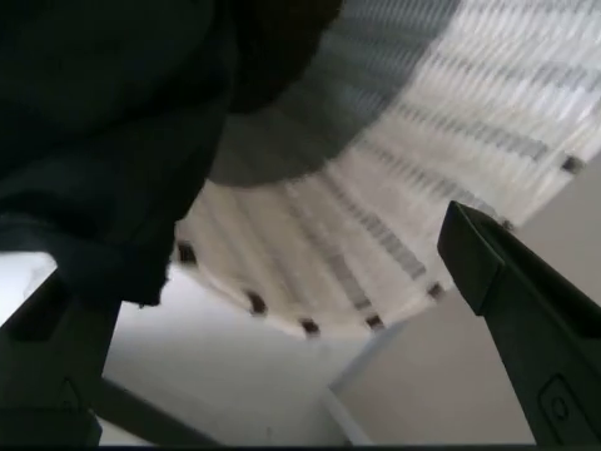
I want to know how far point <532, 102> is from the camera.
22.6 cm
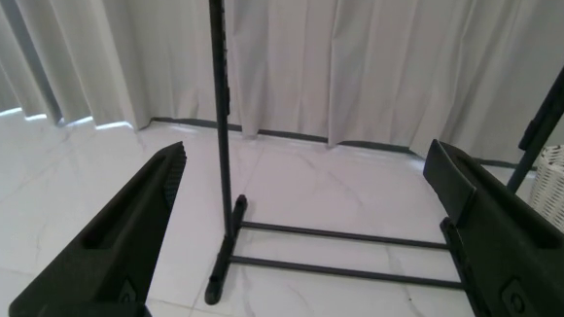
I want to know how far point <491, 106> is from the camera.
123.0 cm
